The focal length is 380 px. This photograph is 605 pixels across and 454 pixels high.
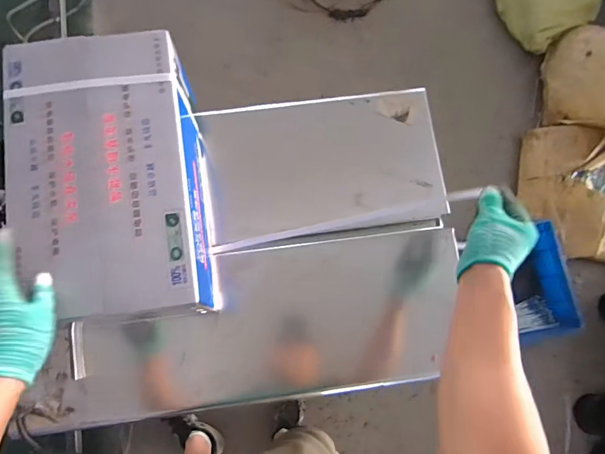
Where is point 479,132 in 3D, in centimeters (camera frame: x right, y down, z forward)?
(66.4, -34.7, 152.4)

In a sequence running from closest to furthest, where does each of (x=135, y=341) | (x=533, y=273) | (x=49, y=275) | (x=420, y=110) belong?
1. (x=49, y=275)
2. (x=135, y=341)
3. (x=420, y=110)
4. (x=533, y=273)

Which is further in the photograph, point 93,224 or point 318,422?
point 318,422

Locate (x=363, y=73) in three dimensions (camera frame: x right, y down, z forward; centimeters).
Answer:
(22.9, -57.4, 154.1)

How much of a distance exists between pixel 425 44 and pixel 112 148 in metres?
1.417

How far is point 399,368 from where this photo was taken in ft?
2.713

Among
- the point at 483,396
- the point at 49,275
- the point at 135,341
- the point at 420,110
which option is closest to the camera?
the point at 483,396

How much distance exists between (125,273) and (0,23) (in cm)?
163.4

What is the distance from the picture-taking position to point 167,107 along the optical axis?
21.07 inches

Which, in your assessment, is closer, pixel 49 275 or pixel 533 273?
pixel 49 275

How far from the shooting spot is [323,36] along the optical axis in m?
1.619

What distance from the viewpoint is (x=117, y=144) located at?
20.35 inches

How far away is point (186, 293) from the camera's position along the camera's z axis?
0.476 metres

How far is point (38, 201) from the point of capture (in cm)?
49.2

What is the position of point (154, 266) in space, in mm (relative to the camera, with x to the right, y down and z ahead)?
(-189, 52, 479)

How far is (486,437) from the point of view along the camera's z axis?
36.6cm

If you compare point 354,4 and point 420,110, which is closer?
point 420,110

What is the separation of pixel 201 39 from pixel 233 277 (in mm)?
1320

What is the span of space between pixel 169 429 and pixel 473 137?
1.495 meters

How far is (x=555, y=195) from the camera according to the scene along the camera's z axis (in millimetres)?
1431

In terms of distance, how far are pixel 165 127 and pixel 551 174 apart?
1396 millimetres

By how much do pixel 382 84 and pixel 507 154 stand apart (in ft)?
1.783

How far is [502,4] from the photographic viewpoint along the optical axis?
164.5 cm
